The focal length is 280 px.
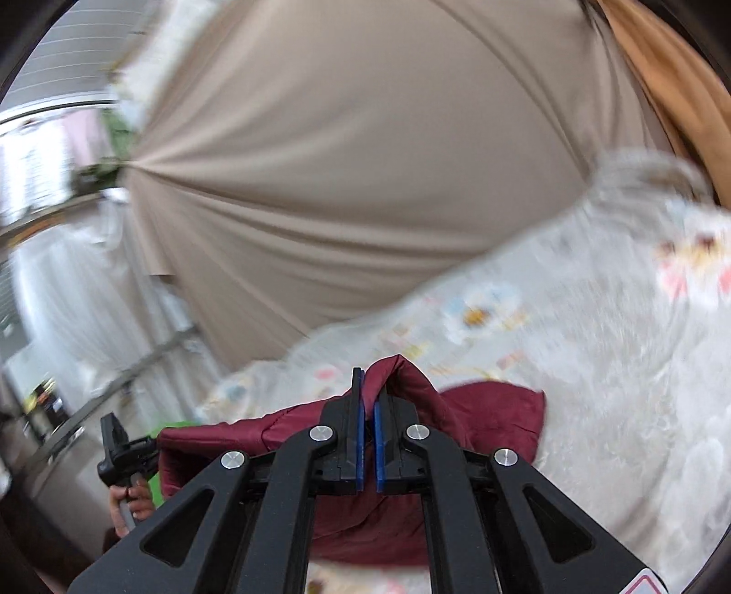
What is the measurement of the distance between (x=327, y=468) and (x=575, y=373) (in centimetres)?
35.7

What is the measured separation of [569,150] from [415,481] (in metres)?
0.701

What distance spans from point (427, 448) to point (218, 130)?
816mm

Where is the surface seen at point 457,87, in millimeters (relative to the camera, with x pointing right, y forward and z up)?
(181, 427, 449)

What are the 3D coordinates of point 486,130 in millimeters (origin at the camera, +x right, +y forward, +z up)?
(246, 470, 370)

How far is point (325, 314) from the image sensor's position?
2.818ft

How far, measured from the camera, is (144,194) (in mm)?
715

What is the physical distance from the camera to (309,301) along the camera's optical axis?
833 mm

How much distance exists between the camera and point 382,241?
0.660m

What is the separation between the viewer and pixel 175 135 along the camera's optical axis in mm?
594

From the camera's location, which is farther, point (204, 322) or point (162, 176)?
point (204, 322)

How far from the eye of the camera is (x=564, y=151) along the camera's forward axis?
45.0 centimetres

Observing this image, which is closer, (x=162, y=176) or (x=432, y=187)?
(x=432, y=187)

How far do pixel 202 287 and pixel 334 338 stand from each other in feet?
1.635

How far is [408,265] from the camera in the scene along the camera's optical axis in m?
0.698

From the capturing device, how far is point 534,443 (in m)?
0.236

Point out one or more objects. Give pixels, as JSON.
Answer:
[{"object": "jacket", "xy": [494, 411]}]

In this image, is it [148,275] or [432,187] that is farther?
[148,275]
